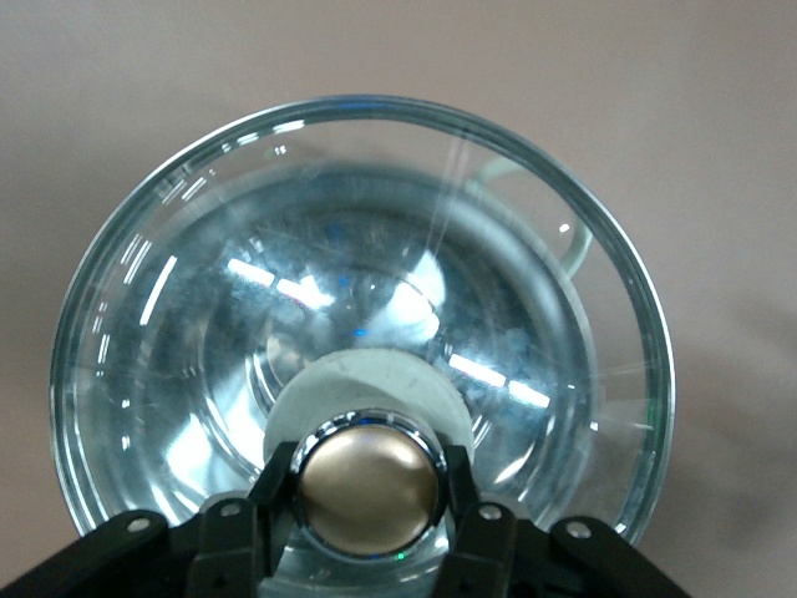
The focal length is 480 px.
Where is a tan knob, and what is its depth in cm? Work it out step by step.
Position in the image: (369, 479)
Opposite edges: (302, 503), (436, 477)
Size in the image = sqrt((436 - 302)^2 + (503 - 477)^2) = 136 px
Real size ≈ 4.2 cm
Distance = focal length * real size / size in the image = 480 * 4.2 / 136 = 14.8 cm
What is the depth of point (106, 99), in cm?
30.7
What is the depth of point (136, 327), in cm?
21.5
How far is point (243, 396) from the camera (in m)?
0.230
